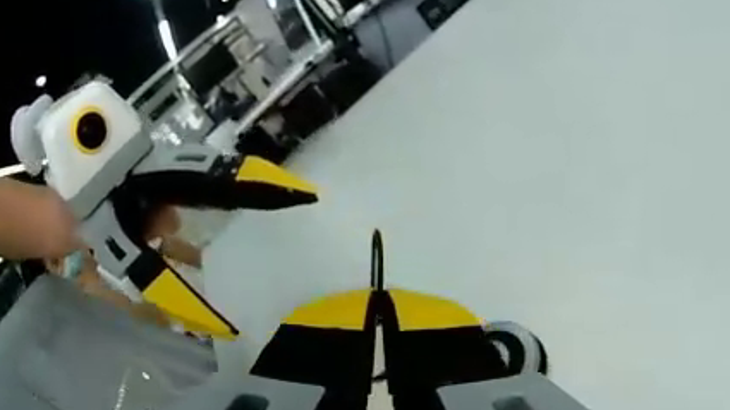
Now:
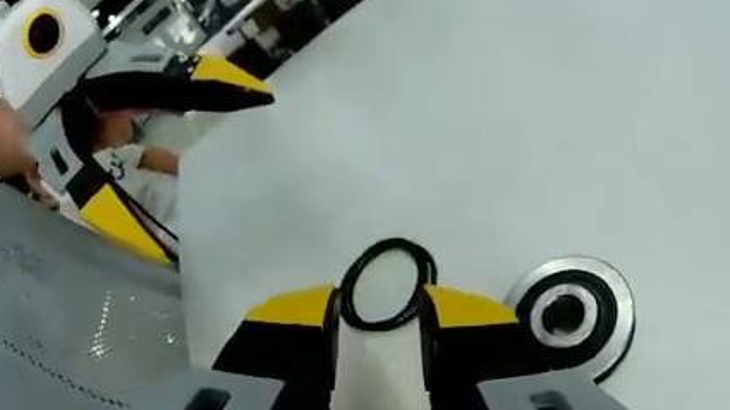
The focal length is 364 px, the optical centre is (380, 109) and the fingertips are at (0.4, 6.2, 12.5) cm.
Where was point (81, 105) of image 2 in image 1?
[132, 199]
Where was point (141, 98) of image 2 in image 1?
[188, 195]
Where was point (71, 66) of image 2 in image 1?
[119, 162]
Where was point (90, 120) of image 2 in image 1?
[139, 212]
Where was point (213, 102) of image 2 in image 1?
[258, 200]
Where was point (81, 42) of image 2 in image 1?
[127, 140]
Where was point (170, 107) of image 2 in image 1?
[217, 204]
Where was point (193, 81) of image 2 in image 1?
[238, 181]
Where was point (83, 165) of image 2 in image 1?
[140, 252]
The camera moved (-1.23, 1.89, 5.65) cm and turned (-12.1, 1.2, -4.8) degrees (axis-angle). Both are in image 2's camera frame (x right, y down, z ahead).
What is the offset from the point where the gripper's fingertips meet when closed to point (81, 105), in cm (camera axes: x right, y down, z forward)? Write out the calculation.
Same point in image 1: (132, 199)
Lens distortion: too large to triangulate
Depth by eye ≈ 17.8 cm
Right of the camera ≈ -19.4 cm
Down from the camera ≈ -0.3 cm
From the fingertips = (right, down, depth) - fingertips = (-19.4, -0.3, 17.8) - (0.4, 6.2, 12.5) = (-19.8, -6.5, 5.3) cm
Between the fingers? no
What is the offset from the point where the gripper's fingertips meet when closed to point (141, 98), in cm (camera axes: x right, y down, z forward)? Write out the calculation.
Same point in image 1: (188, 195)
Lens distortion: too large to triangulate
Depth by eye ≈ 18.9 cm
Right of the camera ≈ -14.6 cm
Down from the camera ≈ -0.7 cm
From the fingertips = (right, down, depth) - fingertips = (-14.6, -0.7, 18.9) - (0.4, 6.2, 12.5) = (-15.0, -6.9, 6.4) cm
Between the fingers? no
